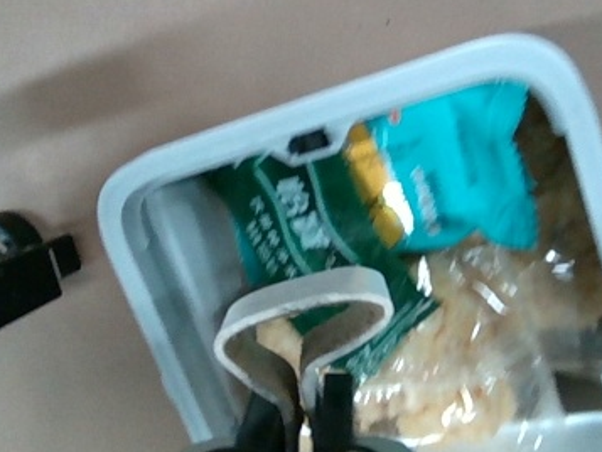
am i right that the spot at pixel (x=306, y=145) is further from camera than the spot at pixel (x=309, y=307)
yes
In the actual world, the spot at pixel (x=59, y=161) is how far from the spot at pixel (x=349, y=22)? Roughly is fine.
177 mm
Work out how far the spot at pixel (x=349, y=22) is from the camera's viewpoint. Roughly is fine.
284 mm
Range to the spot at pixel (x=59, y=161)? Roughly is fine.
358 mm
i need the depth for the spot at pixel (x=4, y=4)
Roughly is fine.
339 mm
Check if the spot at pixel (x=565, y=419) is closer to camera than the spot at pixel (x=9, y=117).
yes
